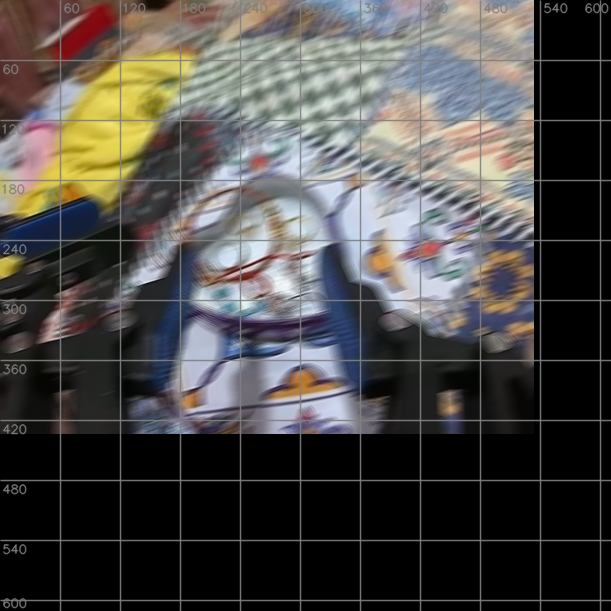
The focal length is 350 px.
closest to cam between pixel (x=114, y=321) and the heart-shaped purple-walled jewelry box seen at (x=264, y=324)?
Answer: pixel (x=114, y=321)
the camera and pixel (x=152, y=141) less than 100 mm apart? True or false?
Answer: false
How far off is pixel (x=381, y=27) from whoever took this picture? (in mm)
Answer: 436 mm
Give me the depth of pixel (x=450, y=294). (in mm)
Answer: 190 mm
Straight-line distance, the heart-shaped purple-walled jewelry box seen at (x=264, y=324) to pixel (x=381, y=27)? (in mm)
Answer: 455 mm
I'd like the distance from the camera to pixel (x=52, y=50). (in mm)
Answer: 878 mm
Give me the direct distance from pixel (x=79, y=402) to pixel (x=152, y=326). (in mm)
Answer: 29 mm
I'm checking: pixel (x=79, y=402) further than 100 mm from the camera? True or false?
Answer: false
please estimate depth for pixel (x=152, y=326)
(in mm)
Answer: 81 mm
